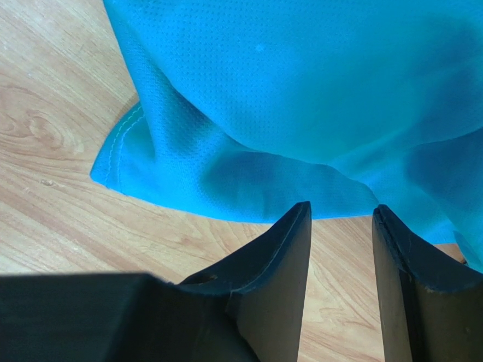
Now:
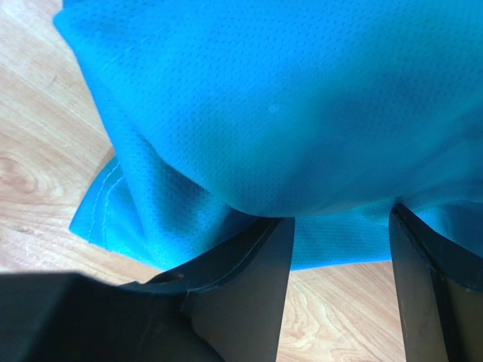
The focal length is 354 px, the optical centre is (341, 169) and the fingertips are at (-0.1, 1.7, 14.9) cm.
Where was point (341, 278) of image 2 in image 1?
[325, 235]
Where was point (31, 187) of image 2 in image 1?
[58, 143]
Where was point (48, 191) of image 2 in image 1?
[71, 148]
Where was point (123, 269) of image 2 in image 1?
[133, 223]
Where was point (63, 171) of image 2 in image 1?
[85, 129]
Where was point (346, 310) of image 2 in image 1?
[331, 268]
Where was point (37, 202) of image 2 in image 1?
[62, 157]
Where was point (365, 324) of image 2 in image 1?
[350, 283]
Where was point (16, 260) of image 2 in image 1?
[43, 213]
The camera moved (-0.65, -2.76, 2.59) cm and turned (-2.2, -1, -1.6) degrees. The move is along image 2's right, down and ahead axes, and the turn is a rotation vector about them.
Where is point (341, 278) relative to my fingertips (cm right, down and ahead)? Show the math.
In image 1: (325, 235)
Lens distortion: small
Without the rotation = (325, 235) rotated by (2.2, 1, 1.6) degrees = (330, 221)
Shift in y = 221 - 278 = -57 px
Pixels from centre = 221 - 169 = 52 px
Depth = (focal length * move down - pixels from centre * move ahead) / shift = (354 * (-2.76) - 52 * 2.59) / (-57) = (-977.04 - 134.68) / (-57) = -1111.72 / (-57) = 19.5 cm
Right of the camera = (x - centre x) * depth / focal length = (341 - 341) * 19.5 / 354 = 0.0 cm
Down from the camera = (y - centre y) * depth / focal length = (278 - 169) * 19.5 / 354 = 6.0 cm
From the fingertips = (right, down, depth) - fingertips = (0.0, 6.0, 19.5) - (-0.1, 1.7, 14.9) = (0.1, 4.3, 4.6) cm
Between the fingers? no
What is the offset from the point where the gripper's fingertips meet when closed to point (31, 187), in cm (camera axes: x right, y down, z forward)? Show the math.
In image 1: (58, 143)
Lens distortion: small
Without the rotation = (58, 143) rotated by (2.2, 1, 1.6) degrees = (68, 122)
Shift in y = 122 - 187 = -65 px
Pixels from centre = 122 - 169 = -47 px
Depth = (focal length * move down - pixels from centre * move ahead) / shift = (354 * (-2.76) - (-47) * 2.59) / (-65) = (-977.04 - (-121.73)) / (-65) = -855.31 / (-65) = 13.2 cm
Right of the camera = (x - centre x) * depth / focal length = (31 - 341) * 13.2 / 354 = -11.6 cm
Down from the camera = (y - centre y) * depth / focal length = (187 - 169) * 13.2 / 354 = 0.7 cm
From the fingertips = (right, down, depth) - fingertips = (-11.6, 0.7, 13.2) - (-0.1, 1.7, 14.9) = (-11.5, -1.0, -1.7) cm
Between the fingers? no
